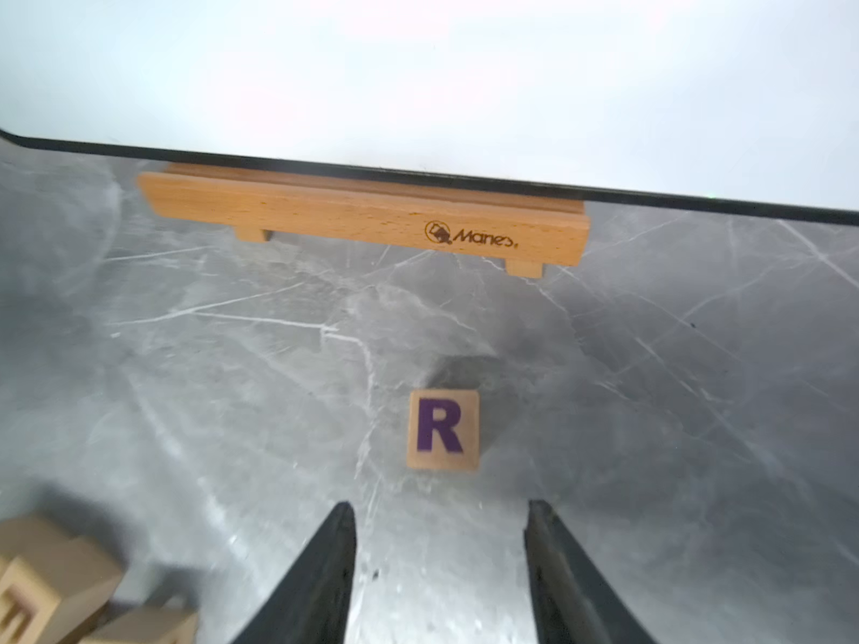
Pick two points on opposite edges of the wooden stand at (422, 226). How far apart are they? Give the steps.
Physical size ≈ 18.7 cm
Edges: (147, 199), (585, 242)
Size in pixels = √((585 − 147)² + (242 − 199)²) = 440 px
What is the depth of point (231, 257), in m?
0.212
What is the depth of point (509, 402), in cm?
17.7
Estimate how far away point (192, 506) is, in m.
0.180
